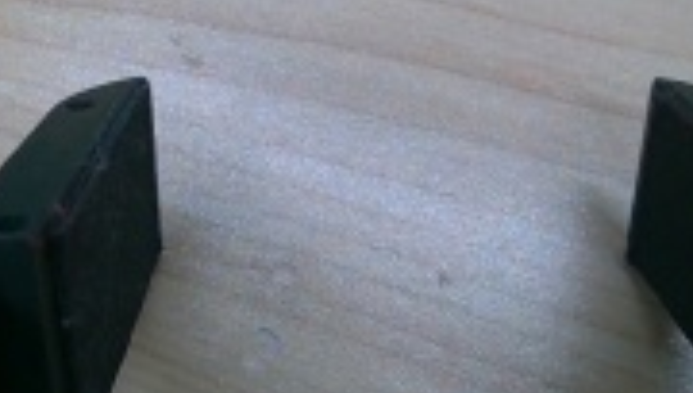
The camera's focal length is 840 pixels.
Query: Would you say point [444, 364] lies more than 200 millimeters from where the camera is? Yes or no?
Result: no
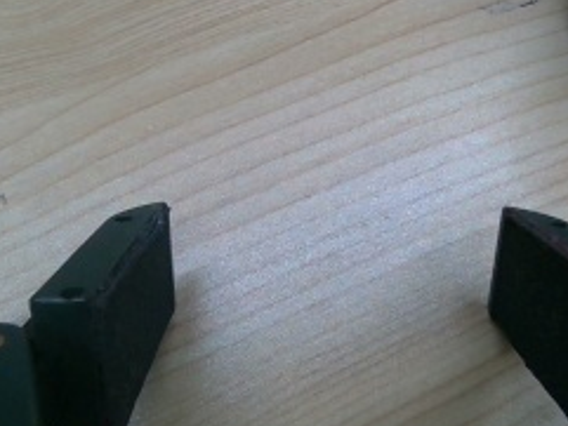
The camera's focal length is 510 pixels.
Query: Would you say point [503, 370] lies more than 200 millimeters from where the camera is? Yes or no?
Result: no
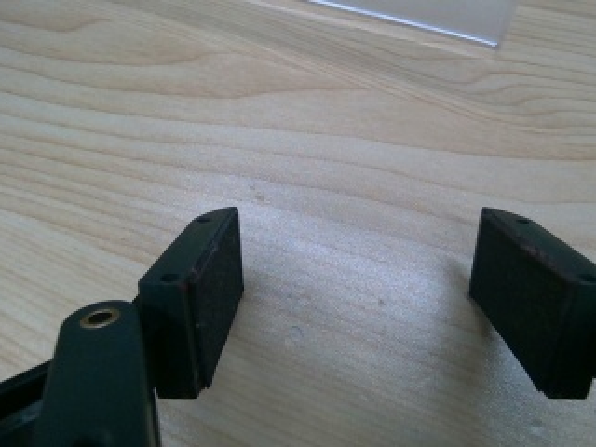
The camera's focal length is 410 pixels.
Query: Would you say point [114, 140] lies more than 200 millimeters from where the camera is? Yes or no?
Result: no
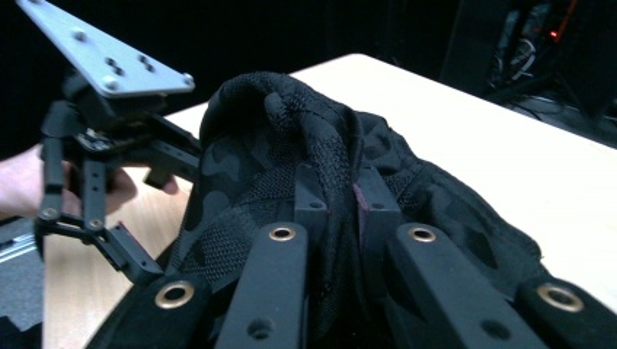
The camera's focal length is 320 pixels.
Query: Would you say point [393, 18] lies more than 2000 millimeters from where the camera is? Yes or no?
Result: no
